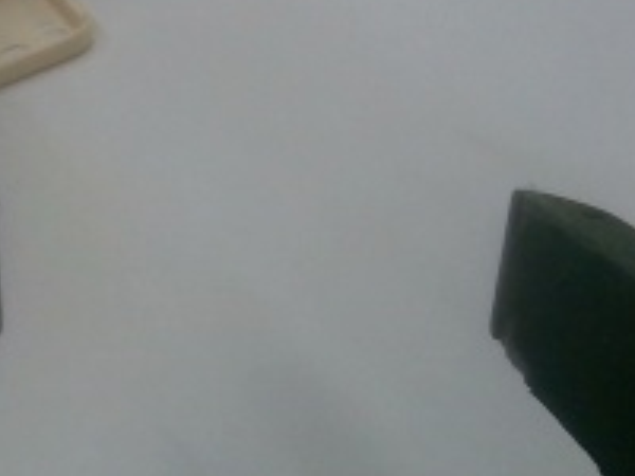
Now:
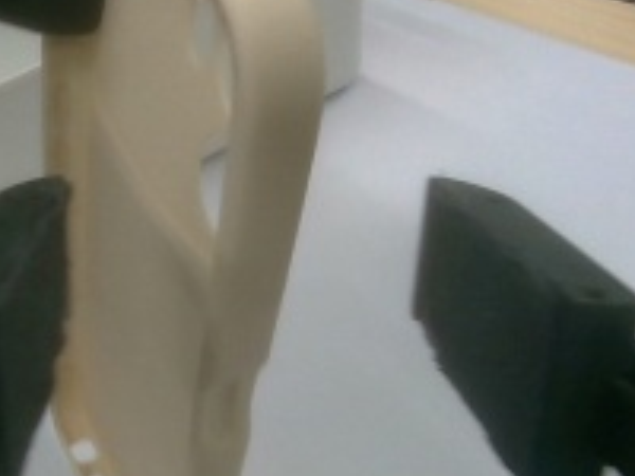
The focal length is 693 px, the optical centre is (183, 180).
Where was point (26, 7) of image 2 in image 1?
moved
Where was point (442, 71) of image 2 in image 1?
out of view
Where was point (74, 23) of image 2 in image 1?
moved
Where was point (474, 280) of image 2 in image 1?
on the gripper
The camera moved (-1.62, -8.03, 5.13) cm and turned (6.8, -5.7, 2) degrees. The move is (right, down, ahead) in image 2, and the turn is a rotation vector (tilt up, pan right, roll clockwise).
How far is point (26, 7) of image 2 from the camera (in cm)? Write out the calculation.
Match in image 1: it moved, so can't triangulate
Depth ~ 13.3 cm
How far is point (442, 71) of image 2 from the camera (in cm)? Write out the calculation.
Match in image 1: out of view, so can't triangulate
Depth ~ 39.7 cm
